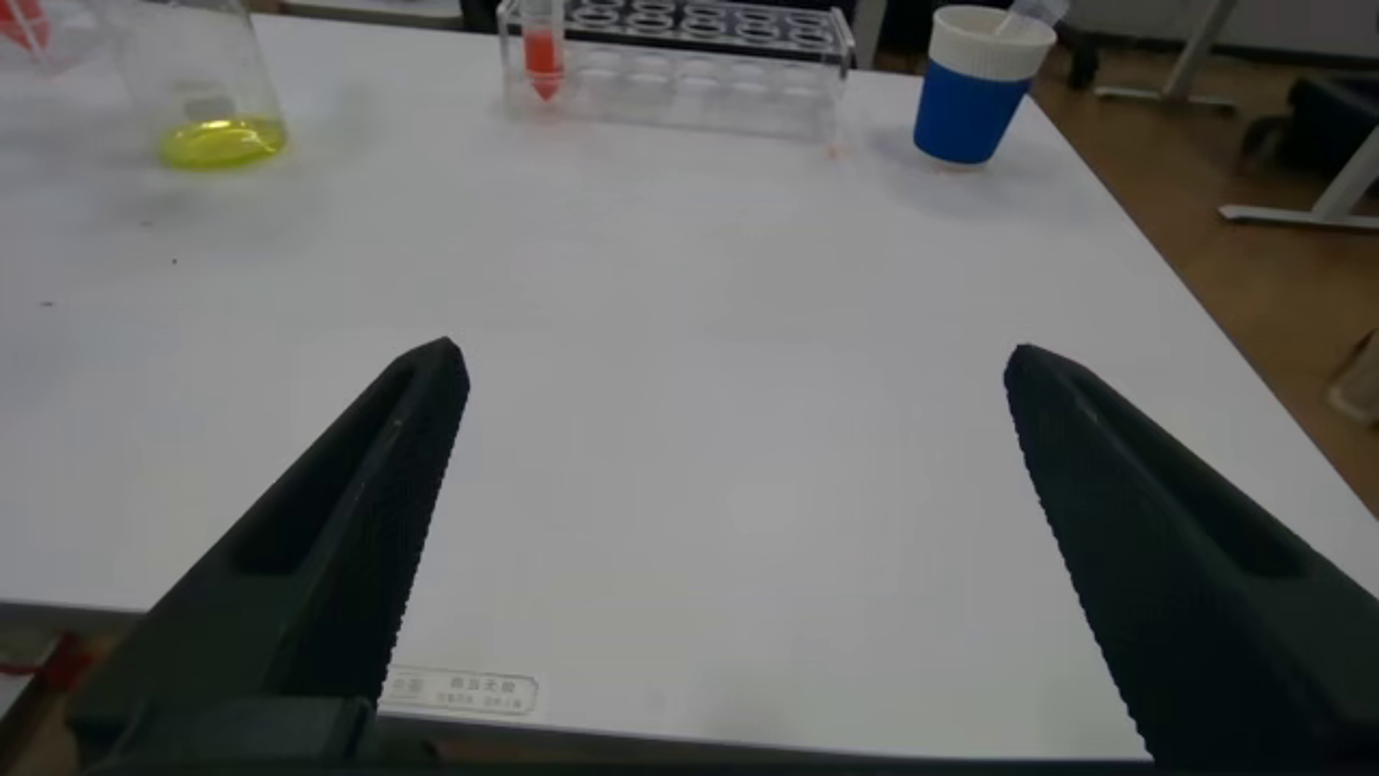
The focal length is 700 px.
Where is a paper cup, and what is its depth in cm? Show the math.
Pixel: (983, 65)
Edges: (925, 77), (1025, 94)
Span in pixels = √((1025 - 925)² + (94 - 77)²) = 101 px
True span ≈ 6.5 cm
Distance = focal length × true span / span in pixels = 700 × 6.5 / 101 = 45.0 cm
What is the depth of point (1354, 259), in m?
1.90
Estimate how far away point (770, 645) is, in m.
0.23
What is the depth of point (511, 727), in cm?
21.1
